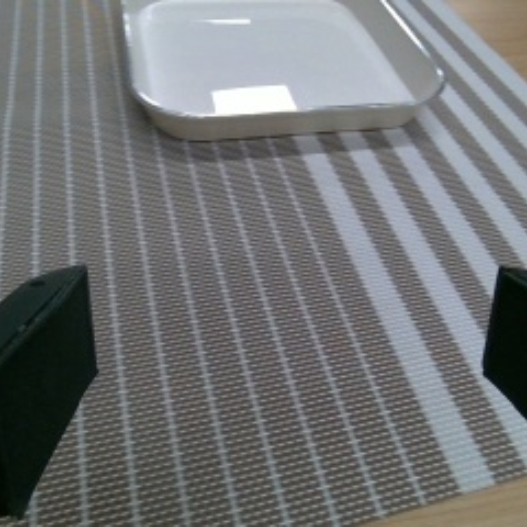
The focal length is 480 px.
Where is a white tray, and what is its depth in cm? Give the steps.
Location: (277, 58)
Edge pixels: (130, 70), (442, 70)
Span in the image = 442 − 130 = 312 px
Physical span ≈ 15.9 cm
Depth = focal length × physical span / span in the image = 480 × 15.9 / 312 = 24.5 cm
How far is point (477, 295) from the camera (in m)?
0.176
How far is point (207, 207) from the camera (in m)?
0.192
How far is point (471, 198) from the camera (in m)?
0.208
